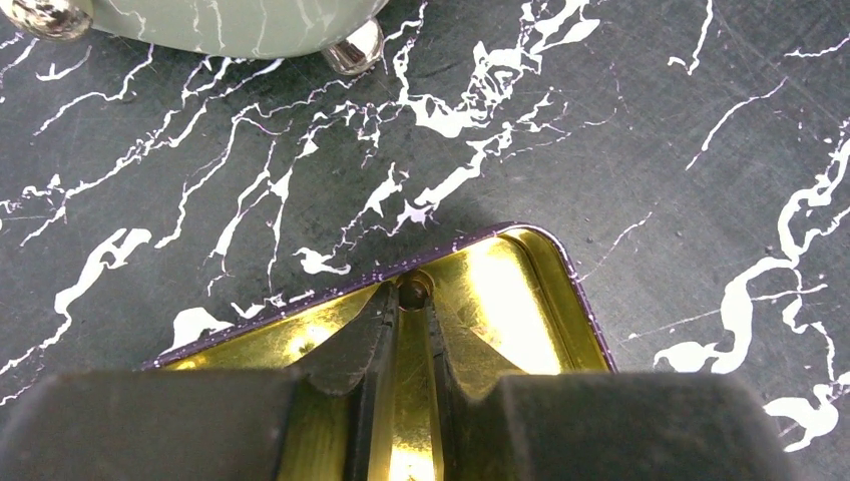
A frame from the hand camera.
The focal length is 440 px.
1. Estimate how much forward motion is left before the fingertips come level with the gold tray @ 500,286. Tell me briefly.
The gold tray @ 500,286: 1.4 cm.
2. left/right distance from the fingertips to the gold tray @ 500,286
Tell me briefly.
That's 3.5 cm right.
